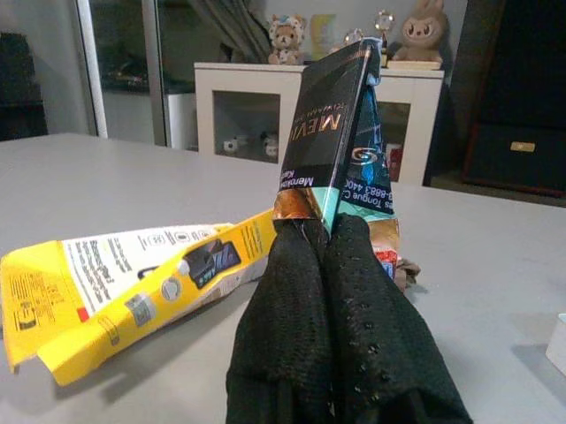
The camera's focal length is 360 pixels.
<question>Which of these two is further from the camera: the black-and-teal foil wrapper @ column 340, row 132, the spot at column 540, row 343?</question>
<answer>The spot at column 540, row 343</answer>
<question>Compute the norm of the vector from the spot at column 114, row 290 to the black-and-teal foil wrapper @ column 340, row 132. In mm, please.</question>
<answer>Around 210 millimetres</answer>
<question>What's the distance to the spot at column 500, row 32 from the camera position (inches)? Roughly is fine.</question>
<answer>Around 34 inches</answer>
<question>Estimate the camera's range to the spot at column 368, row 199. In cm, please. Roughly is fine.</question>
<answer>Around 12 centimetres</answer>
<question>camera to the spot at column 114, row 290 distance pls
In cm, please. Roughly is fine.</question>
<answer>Around 25 centimetres</answer>
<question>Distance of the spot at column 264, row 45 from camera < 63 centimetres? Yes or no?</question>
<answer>No</answer>
